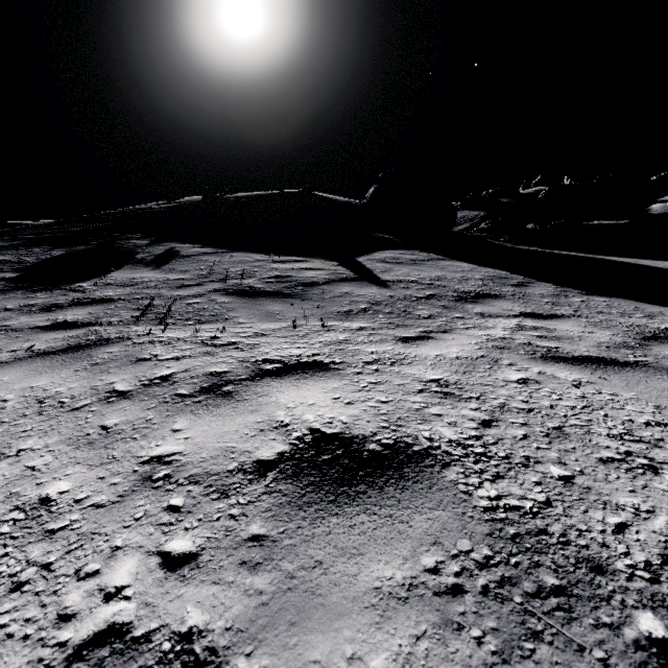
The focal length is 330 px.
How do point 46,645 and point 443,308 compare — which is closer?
point 46,645

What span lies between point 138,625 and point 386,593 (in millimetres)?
604

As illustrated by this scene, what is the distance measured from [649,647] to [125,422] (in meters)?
2.00

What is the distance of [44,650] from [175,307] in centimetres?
413

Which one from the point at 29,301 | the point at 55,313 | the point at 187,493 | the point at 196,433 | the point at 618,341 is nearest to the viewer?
the point at 187,493

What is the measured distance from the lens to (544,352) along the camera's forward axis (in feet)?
9.14

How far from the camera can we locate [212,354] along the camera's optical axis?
2.61 metres

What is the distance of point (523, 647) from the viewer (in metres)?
0.74

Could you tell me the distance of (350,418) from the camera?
1529 millimetres

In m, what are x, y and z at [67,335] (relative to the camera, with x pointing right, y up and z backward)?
(-2.81, -0.02, -3.52)

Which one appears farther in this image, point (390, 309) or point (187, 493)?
point (390, 309)

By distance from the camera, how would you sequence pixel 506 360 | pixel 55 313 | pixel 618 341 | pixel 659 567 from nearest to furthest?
pixel 659 567
pixel 506 360
pixel 618 341
pixel 55 313

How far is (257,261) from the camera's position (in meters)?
7.40

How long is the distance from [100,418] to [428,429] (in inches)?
65.4

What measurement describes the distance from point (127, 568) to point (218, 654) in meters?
0.37

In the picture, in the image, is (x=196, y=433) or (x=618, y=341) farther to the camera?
(x=618, y=341)

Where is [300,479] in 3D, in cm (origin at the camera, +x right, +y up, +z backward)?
(-12, -52, -120)

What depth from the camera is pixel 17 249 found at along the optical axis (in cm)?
932

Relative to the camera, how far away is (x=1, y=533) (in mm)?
1082

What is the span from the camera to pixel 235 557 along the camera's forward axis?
3.09 ft

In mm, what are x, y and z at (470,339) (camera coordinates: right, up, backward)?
(1250, -53, -3064)

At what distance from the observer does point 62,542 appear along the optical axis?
40.6 inches

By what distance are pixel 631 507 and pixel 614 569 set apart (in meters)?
0.31
